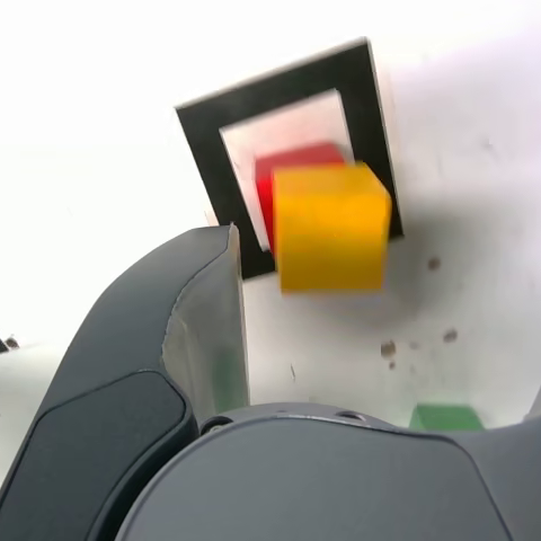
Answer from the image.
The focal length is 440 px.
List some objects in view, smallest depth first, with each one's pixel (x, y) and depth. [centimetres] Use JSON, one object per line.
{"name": "yellow cube", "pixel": [331, 222], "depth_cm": 16.3}
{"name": "black square frame", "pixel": [348, 70], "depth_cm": 20.9}
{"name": "red cube", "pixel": [326, 152], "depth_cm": 21.3}
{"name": "green block", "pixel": [425, 417], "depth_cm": 30.5}

